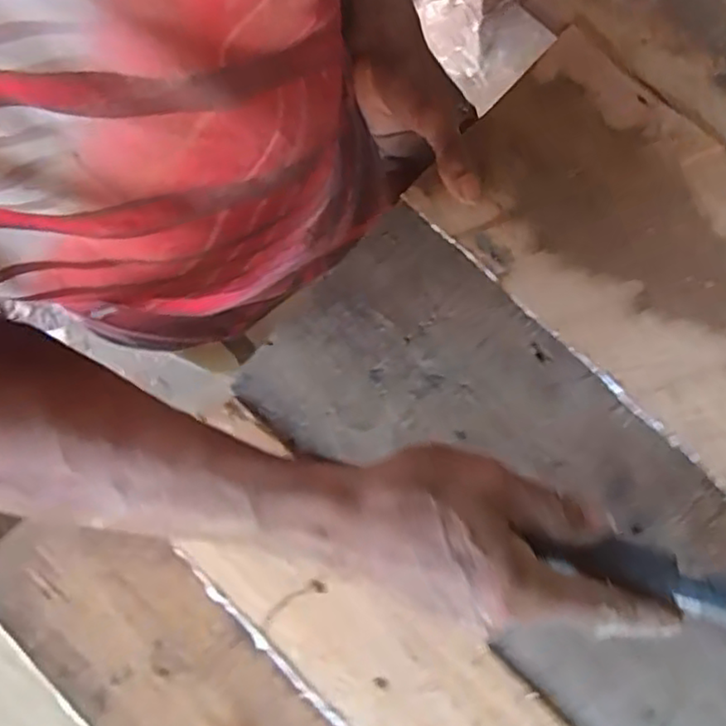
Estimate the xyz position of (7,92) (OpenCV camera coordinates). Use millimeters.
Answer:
(-110, -86, 210)

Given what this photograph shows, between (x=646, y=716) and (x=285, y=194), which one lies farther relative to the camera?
(x=646, y=716)

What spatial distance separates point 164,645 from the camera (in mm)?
461

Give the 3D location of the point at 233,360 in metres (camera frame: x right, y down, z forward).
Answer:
(-0.133, -0.009, 0.729)

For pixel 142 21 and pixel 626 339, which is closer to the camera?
pixel 142 21

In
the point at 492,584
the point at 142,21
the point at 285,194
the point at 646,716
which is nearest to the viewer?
the point at 142,21

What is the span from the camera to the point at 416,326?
45.2cm

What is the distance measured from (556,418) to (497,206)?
154mm

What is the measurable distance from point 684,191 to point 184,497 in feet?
1.227

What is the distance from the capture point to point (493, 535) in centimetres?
29.6

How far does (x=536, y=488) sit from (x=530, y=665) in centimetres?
17.6

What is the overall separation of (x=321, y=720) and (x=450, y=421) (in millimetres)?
197

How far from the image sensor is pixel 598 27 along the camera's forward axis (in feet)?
1.453

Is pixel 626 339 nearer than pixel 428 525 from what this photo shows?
No

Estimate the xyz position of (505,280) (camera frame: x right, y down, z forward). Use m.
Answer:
(0.101, -0.059, 0.443)

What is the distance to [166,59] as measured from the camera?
229 millimetres

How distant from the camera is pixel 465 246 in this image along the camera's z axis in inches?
17.61

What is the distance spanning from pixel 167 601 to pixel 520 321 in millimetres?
291

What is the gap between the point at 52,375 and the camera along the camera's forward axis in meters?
0.343

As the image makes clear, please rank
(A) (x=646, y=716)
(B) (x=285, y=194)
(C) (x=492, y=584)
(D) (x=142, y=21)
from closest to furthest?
1. (D) (x=142, y=21)
2. (C) (x=492, y=584)
3. (B) (x=285, y=194)
4. (A) (x=646, y=716)

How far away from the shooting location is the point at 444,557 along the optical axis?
0.961ft

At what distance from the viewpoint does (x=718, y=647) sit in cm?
41.2

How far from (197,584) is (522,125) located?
38.1 cm
